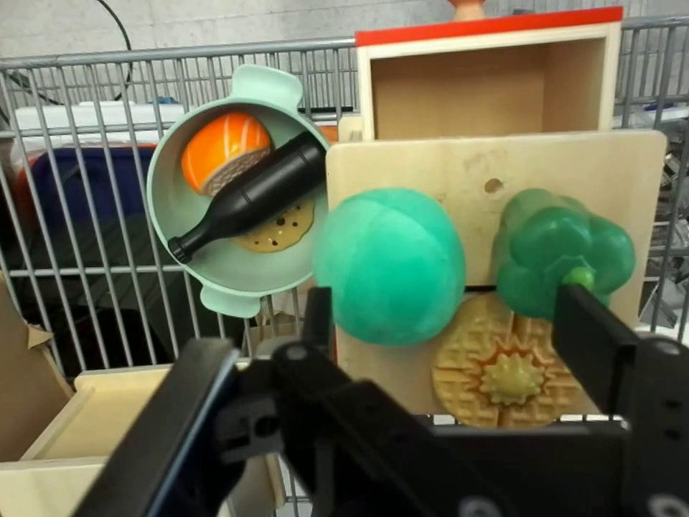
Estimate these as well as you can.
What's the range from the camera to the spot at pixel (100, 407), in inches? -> That's 15.6 in.
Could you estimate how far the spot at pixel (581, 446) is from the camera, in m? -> Somewhere near 0.092 m.
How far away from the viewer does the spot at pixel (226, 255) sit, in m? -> Around 0.343 m.
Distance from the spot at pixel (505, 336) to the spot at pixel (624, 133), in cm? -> I get 10.2 cm.
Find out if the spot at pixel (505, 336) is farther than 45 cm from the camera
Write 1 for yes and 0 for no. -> 0
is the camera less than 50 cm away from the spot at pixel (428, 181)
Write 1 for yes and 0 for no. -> 1
